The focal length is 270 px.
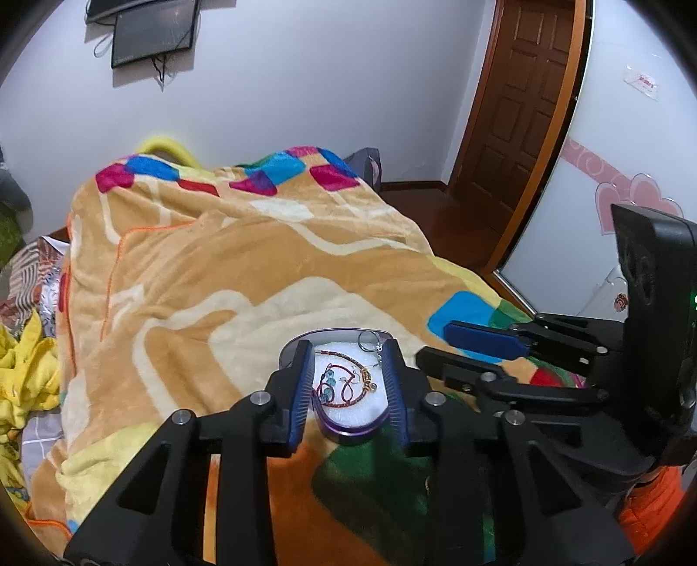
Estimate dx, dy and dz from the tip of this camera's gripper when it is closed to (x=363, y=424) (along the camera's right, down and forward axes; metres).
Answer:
(0.010, 0.063, 0.034)

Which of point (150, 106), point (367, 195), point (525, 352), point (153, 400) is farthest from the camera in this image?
point (150, 106)

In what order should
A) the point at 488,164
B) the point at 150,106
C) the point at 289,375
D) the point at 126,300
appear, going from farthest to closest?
the point at 488,164 → the point at 150,106 → the point at 126,300 → the point at 289,375

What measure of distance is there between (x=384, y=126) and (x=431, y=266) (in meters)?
1.516

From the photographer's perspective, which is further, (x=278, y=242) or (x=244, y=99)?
(x=244, y=99)

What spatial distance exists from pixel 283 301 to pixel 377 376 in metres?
0.128

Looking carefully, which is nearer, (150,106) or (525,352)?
(525,352)

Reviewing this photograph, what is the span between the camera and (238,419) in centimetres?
7.0

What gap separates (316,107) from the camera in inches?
48.49

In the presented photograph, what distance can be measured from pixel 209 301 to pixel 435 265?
0.291m

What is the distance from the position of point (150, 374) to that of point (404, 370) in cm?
21.8

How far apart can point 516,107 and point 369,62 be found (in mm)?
1025

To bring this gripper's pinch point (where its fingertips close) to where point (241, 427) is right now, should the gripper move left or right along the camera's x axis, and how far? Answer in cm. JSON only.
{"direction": "left", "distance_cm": 3.2}

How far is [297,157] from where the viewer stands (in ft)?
2.215

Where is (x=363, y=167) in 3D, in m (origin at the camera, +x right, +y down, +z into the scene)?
(0.078, -0.619, 1.371)

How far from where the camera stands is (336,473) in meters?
0.160

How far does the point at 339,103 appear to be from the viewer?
1271 mm

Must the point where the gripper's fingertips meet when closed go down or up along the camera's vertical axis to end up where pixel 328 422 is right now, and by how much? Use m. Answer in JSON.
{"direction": "down", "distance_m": 0.064}

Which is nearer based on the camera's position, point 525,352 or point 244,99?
point 525,352

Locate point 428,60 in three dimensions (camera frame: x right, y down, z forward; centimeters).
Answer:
(51.7, -144.2, 125.0)

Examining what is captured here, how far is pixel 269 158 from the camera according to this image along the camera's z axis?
2.259ft

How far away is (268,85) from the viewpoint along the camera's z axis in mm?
1022

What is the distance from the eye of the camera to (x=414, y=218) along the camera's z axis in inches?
66.47

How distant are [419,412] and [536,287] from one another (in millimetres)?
1273

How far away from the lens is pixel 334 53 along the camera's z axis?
102.9cm

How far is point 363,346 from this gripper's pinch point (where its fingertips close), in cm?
10.8

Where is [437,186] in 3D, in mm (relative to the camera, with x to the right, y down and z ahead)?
(757, -817, 2126)
